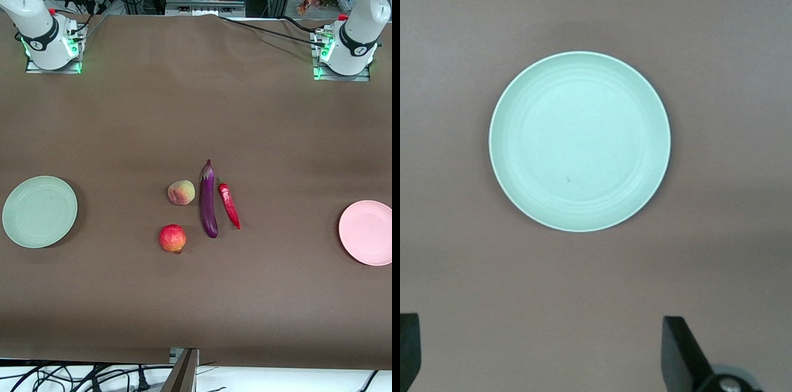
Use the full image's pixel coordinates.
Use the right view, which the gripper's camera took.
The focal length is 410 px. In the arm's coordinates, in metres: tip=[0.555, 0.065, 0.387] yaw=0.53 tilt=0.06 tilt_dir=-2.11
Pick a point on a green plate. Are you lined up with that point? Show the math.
Green plate: pixel (580, 140)
Where the gripper would land: (575, 179)
Gap right in the image: about 0.008 m
Gap up in the image: about 0.052 m
Image right, in the arm's axes = (cos(yaw), sin(yaw)) = (cos(0.53), sin(0.53)) = (0.863, 0.506)
Image up, in the arm's axes = (-sin(yaw), cos(yaw)) = (-0.506, 0.863)
Move = gap right * image right + gap up * image up = 0.008 * (0.863, 0.506) + 0.052 * (-0.506, 0.863) = (-0.019, 0.049) m
Goal = tip + move = (0.555, 0.065) + (-0.019, 0.049) = (0.536, 0.114) m
Distance to move = sqrt((-0.019)^2 + 0.049^2) = 0.053 m
Lined up (within 0.02 m)? 0.053 >= 0.02, so no
